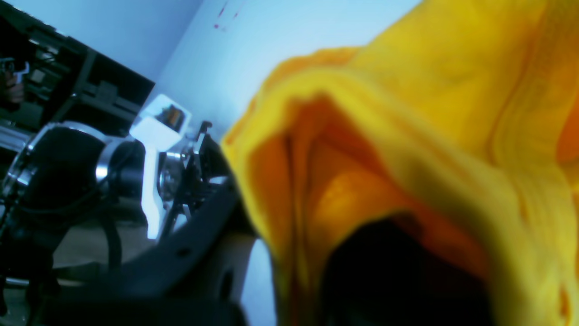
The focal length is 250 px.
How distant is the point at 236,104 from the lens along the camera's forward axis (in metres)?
0.38
